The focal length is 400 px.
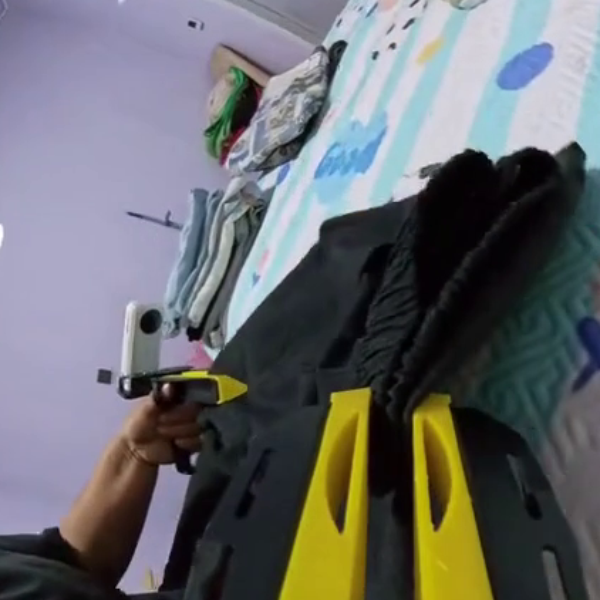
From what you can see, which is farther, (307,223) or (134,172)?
(134,172)

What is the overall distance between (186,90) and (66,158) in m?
0.92

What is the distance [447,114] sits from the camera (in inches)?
16.15

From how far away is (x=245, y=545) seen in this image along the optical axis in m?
0.07

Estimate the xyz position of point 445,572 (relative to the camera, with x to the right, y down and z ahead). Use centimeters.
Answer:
(2.4, 4.7, 5.6)

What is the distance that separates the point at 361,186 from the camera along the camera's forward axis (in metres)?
0.54

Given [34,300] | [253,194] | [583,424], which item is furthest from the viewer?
[34,300]

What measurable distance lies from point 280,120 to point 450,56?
515 millimetres

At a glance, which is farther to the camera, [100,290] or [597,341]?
[100,290]

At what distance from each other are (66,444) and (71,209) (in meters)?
1.60

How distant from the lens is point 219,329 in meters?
0.93

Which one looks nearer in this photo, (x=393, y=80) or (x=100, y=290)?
(x=393, y=80)

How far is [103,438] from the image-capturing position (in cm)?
264.7

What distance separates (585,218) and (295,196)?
24.89 inches

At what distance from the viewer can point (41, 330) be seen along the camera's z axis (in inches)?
100.14

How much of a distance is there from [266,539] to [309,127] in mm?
940

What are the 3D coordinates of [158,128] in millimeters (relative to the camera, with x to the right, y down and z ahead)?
(-995, -1196, 2689)

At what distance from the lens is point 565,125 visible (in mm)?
248

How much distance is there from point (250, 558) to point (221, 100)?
2.89 metres

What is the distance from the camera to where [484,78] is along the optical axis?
0.37 meters

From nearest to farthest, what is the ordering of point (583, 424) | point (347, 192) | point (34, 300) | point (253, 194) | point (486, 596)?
point (486, 596), point (583, 424), point (347, 192), point (253, 194), point (34, 300)

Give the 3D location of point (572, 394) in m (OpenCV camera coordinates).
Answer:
(0.139, 0.043, 0.171)

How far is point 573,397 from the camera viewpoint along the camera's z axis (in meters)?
0.17
